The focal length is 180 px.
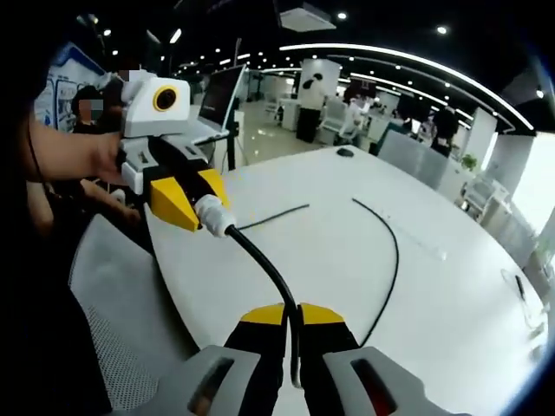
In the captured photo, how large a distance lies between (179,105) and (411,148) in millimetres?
1185

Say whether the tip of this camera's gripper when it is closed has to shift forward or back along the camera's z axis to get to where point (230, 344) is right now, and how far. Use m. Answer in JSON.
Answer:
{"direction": "back", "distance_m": 0.066}

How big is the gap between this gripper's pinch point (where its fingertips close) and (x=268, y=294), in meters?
0.199

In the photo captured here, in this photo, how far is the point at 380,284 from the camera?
0.337m

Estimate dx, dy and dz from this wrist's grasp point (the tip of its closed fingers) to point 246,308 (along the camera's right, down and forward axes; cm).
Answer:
(-7.0, 9.5, 15.2)

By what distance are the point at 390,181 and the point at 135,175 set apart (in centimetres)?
90.8

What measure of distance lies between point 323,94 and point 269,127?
5.425 ft

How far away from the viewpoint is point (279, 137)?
3536mm

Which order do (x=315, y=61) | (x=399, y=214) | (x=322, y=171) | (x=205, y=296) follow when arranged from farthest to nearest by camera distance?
(x=315, y=61)
(x=322, y=171)
(x=399, y=214)
(x=205, y=296)

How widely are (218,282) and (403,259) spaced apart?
0.440m

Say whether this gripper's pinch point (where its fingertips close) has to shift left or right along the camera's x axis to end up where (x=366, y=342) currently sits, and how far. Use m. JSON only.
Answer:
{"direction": "right", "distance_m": 0.135}

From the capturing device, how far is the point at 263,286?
1.038 feet

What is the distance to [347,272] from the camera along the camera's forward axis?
35.8 cm

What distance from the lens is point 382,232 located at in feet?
1.541

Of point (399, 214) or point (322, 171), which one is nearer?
point (399, 214)

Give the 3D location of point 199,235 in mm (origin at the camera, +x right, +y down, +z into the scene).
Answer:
(-199, 44, 390)

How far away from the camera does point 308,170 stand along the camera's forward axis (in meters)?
0.713

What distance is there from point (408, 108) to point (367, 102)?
838mm

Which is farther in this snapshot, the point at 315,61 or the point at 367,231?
the point at 315,61

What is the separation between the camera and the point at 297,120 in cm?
332.7

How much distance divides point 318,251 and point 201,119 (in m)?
0.727

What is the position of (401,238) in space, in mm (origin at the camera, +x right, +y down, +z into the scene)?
(336, 66, 458)

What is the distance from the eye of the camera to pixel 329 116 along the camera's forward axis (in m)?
2.783

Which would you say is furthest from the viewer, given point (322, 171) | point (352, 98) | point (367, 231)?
point (352, 98)

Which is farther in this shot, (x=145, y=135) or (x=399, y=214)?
(x=399, y=214)

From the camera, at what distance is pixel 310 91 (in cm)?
279.2

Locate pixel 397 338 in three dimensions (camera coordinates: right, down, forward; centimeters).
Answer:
(20.9, 22.9, 23.9)
